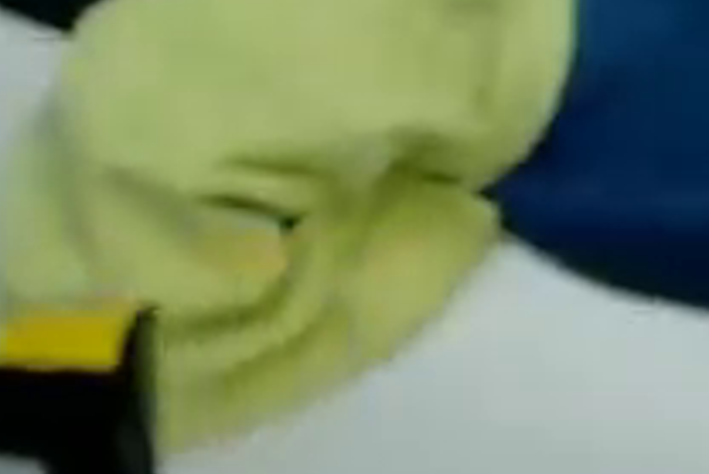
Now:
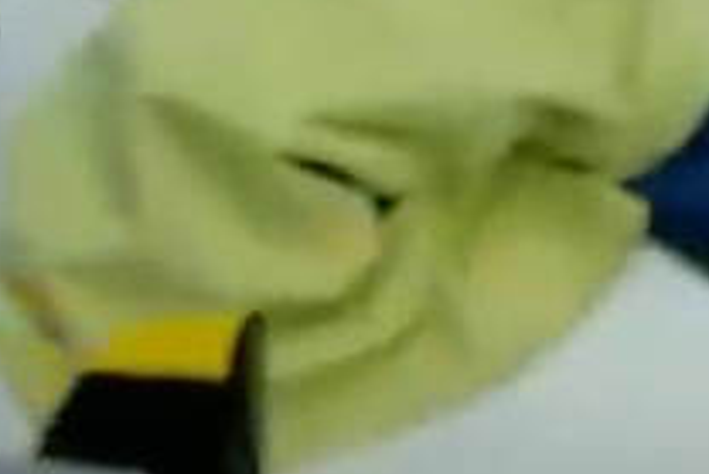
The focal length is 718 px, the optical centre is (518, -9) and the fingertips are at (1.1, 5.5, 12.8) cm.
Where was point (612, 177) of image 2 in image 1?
[469, 187]
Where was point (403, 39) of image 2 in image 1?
[297, 78]
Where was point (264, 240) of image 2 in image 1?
[192, 258]
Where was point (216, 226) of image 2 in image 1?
[154, 255]
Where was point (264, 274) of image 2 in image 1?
[192, 286]
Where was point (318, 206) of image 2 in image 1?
[235, 232]
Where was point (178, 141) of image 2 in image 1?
[118, 185]
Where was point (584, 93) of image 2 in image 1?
[445, 118]
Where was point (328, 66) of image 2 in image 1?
[237, 110]
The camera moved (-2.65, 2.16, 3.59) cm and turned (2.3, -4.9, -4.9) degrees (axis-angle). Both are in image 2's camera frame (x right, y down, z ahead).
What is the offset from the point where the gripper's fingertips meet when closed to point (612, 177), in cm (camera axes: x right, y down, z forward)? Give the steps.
Match in image 1: (469, 187)
Lens distortion: small
Without the rotation = (469, 187) rotated by (-2.3, 4.9, 4.9) degrees = (512, 215)
Disparity in x = 512 − 612 = -100 px
Pixels from centre = 512 − 518 = -6 px
Depth = (focal length × move right − pixels from centre × move ahead) ÷ disparity = (718 × (-2.65) − (-6) × 3.59) ÷ (-100) = (-1902.7 − (-21.54)) ÷ (-100) = -1881.16 ÷ (-100) = 18.8 cm
Right of the camera = (x − centre x) × depth ÷ focal length = (612 − 518) × 18.8 ÷ 718 = 2.5 cm
Down from the camera = (y − centre y) × depth ÷ focal length = (177 − (-9)) × 18.8 ÷ 718 = 4.9 cm
Offset = (right, down, depth) − fingertips = (2.5, 4.9, 18.8) − (1.1, 5.5, 12.8) = (1.4, -0.6, 6.0) cm
Between the fingers? no
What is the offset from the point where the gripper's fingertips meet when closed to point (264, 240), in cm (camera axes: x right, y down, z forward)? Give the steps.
Match in image 1: (192, 258)
Lens distortion: too large to triangulate
Estimated depth ≈ 15.2 cm
Right of the camera ≈ -5.9 cm
Down from the camera ≈ 5.8 cm
Offset = (right, down, depth) − fingertips = (-5.9, 5.8, 15.2) − (1.1, 5.5, 12.8) = (-7.0, 0.3, 2.4) cm
Between the fingers? no
